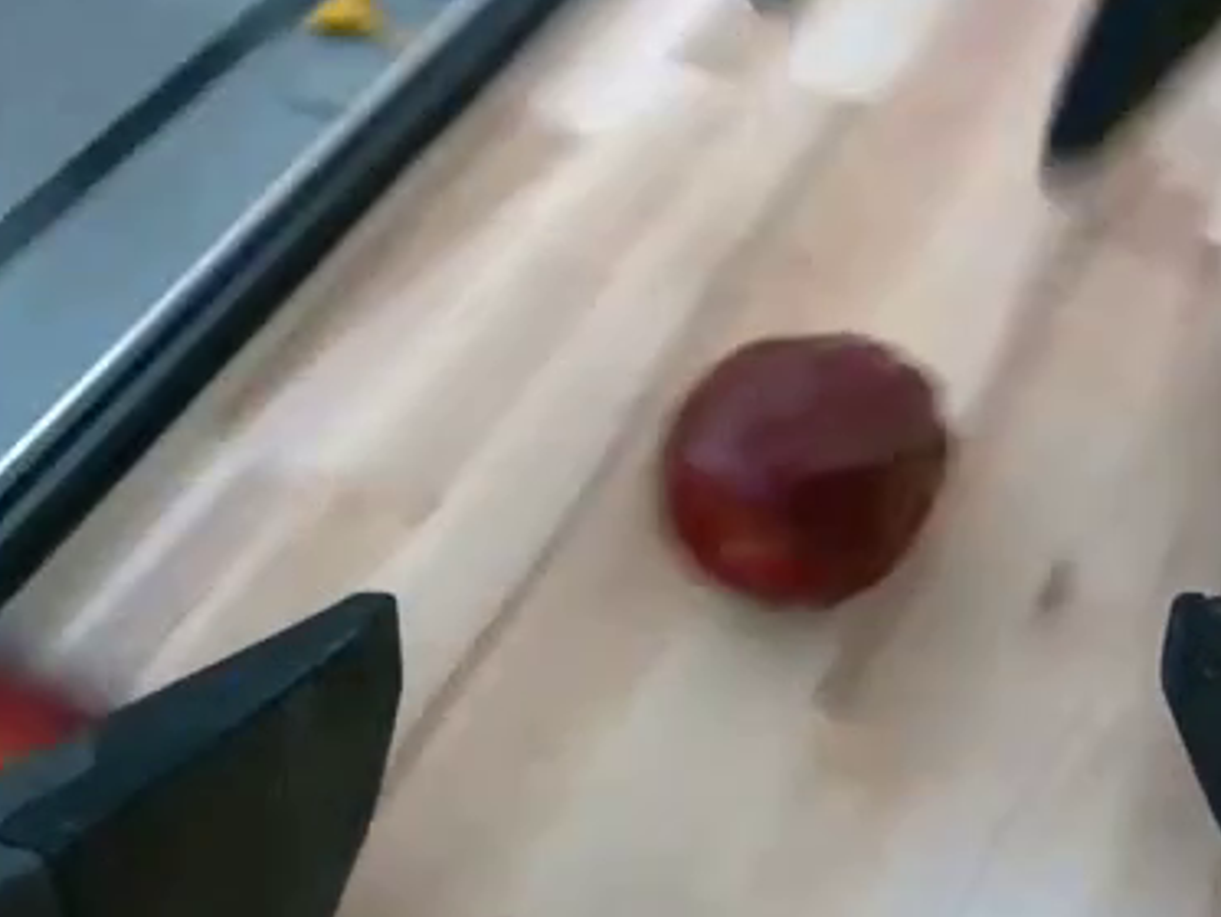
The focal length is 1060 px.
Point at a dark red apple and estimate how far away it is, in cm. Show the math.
Position in the image: (810, 443)
Edge pixels: (743, 594), (859, 338)
Apparent span = √((859 − 743)² + (594 − 338)²) = 281 px
Physical span ≈ 7.9 cm
Depth = focal length × physical span / apparent span = 1060 × 7.9 / 281 = 29.8 cm
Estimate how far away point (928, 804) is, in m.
0.294
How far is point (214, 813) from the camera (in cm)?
7.3
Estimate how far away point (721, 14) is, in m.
0.447
